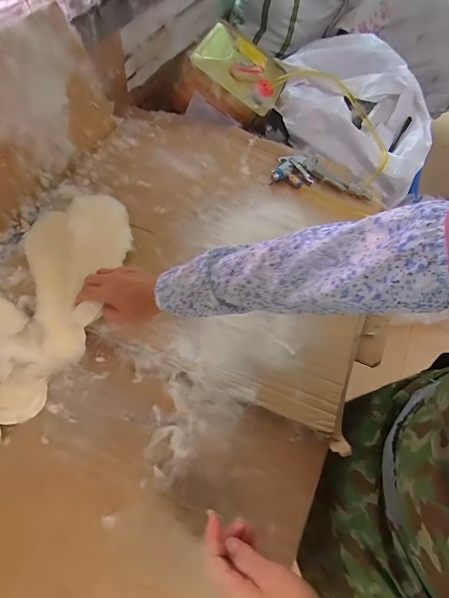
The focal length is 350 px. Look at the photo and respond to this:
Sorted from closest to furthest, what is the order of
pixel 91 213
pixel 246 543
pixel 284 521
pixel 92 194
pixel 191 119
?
1. pixel 246 543
2. pixel 284 521
3. pixel 91 213
4. pixel 92 194
5. pixel 191 119

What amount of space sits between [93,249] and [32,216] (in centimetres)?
17.4

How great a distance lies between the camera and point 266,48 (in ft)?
3.887

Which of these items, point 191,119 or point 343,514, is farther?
point 191,119

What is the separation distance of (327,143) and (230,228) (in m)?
0.414

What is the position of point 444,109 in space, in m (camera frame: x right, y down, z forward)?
(0.822, -0.708, 1.294)

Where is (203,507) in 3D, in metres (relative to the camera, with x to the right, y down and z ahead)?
(-0.028, 0.281, 0.465)

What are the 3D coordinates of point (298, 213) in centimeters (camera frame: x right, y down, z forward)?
(14.7, -16.9, 68.4)

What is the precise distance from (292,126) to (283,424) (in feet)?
2.399

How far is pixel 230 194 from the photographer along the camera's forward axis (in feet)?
2.319

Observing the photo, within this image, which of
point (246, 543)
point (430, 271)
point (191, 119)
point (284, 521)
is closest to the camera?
point (430, 271)

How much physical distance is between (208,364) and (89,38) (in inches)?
27.74

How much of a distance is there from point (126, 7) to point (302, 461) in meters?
1.012

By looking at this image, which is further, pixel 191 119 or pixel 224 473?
pixel 191 119

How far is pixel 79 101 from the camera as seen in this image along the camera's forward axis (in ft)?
2.338

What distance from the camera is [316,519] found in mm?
576

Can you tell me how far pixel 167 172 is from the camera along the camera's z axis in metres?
0.708

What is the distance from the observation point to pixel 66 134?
2.269 feet

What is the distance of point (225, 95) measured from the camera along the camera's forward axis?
0.853 metres

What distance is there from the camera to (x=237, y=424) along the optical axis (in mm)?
518

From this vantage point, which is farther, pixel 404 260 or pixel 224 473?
pixel 224 473

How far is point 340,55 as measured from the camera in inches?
38.34

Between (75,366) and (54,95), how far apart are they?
518 millimetres
